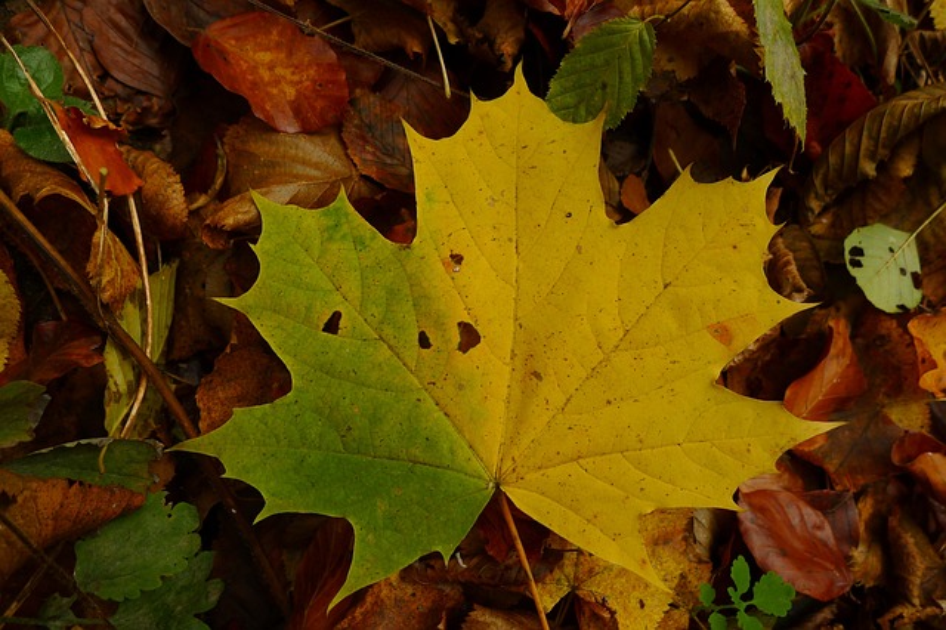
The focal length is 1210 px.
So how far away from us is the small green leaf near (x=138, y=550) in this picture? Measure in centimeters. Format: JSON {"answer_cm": 29}
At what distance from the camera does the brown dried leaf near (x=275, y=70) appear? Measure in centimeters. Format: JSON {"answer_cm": 32}
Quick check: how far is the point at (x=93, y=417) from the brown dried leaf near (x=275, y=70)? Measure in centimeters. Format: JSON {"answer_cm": 10}
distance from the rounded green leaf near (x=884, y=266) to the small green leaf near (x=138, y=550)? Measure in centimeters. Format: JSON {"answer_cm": 22}
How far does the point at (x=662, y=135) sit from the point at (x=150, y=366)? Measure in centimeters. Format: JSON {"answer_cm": 16}
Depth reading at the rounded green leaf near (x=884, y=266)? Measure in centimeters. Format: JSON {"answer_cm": 35}
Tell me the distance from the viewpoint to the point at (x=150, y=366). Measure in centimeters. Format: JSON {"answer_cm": 31}
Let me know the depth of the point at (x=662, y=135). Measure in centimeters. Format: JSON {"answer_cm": 35}
